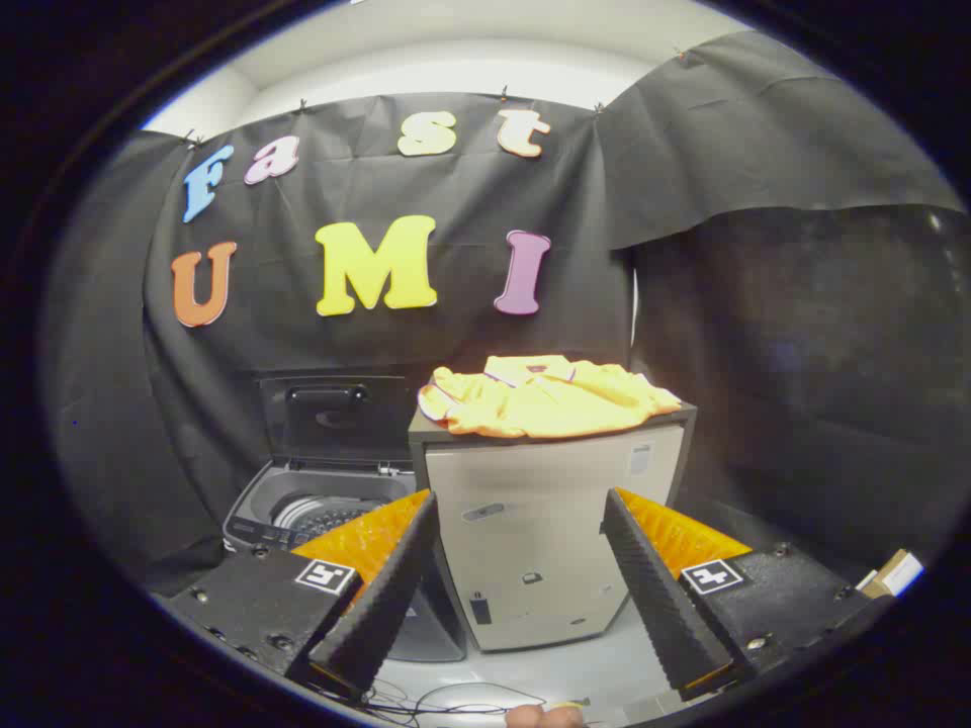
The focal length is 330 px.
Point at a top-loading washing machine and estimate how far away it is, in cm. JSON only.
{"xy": [316, 506], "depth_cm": 61.2}
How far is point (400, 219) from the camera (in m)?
0.821
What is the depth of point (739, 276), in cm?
59.3
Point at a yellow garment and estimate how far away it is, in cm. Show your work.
Location: (544, 396)
Edge pixels: (418, 397), (676, 397)
Span in pixels = 676 − 418 = 258 px
Real span ≈ 36.4 cm
Distance from the camera = focal length × real span / span in pixels = 330 × 36.4 / 258 = 46.6 cm
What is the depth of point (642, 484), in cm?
41.9
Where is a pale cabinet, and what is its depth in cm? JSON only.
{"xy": [553, 536], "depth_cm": 42.2}
